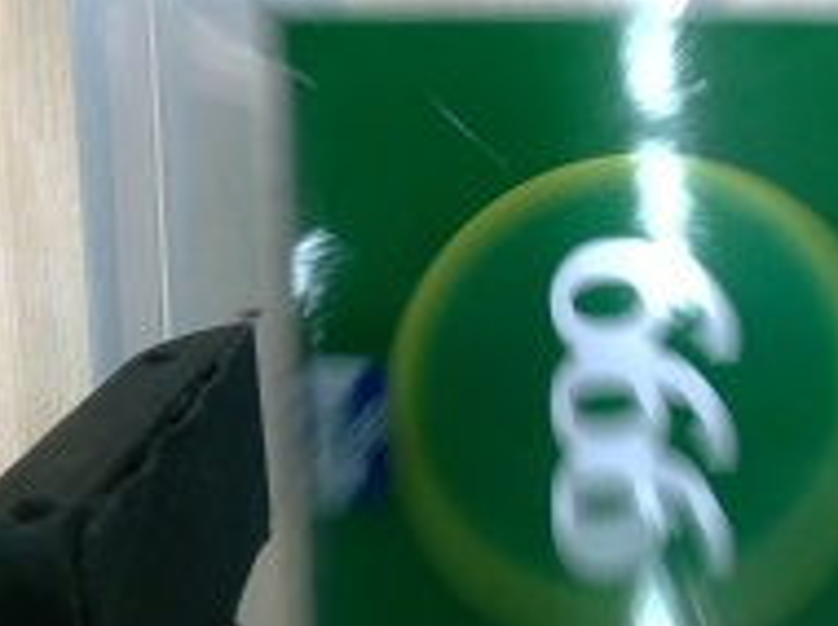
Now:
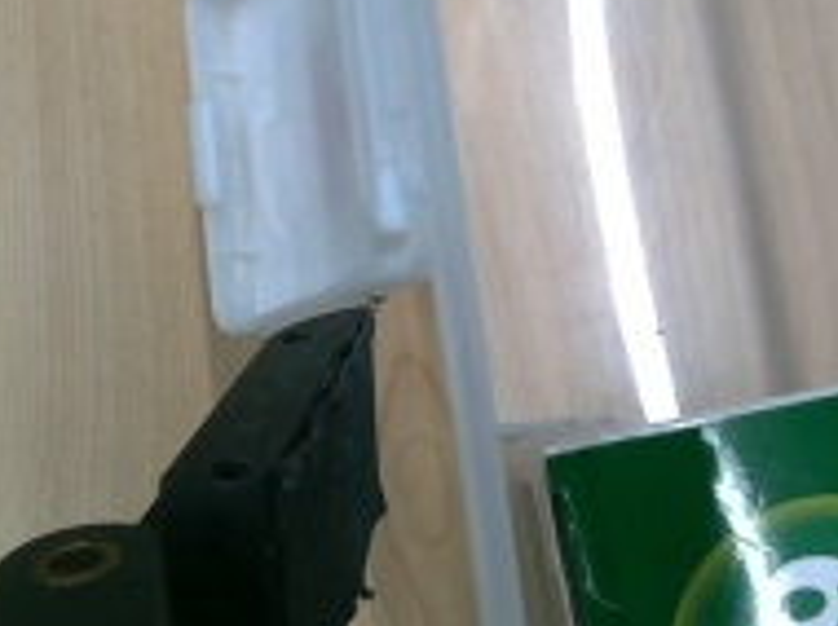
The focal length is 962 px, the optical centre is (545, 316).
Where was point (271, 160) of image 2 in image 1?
out of view
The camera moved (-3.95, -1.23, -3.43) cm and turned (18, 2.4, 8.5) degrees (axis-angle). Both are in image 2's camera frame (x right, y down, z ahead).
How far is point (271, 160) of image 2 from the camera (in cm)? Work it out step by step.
In image 1: out of view, so can't triangulate
Depth ≈ 17.1 cm
